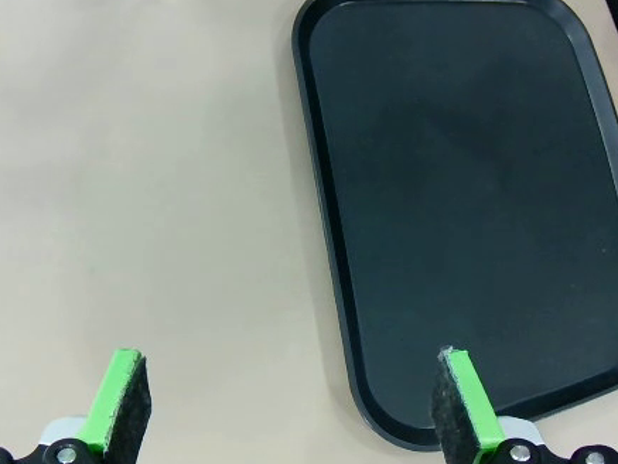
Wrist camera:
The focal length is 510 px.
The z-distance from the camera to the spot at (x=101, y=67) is 34.3 cm.
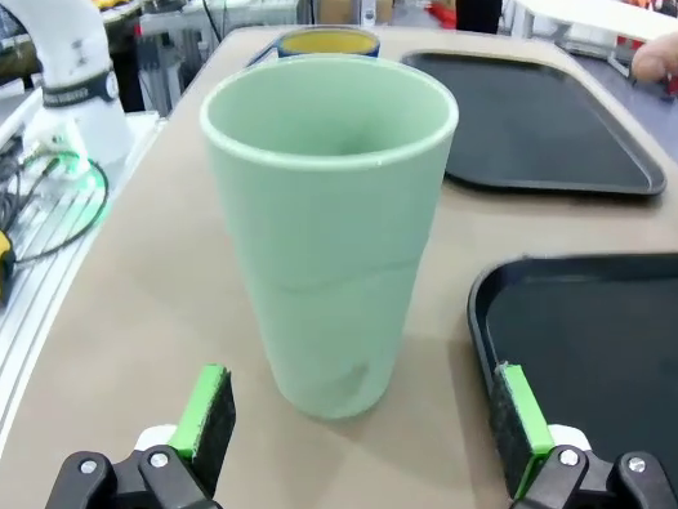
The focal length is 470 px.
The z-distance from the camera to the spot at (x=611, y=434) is 21.7 cm.
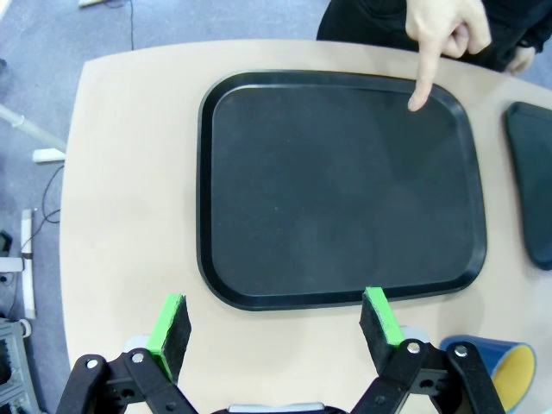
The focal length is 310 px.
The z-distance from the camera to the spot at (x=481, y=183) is 34.1 cm.
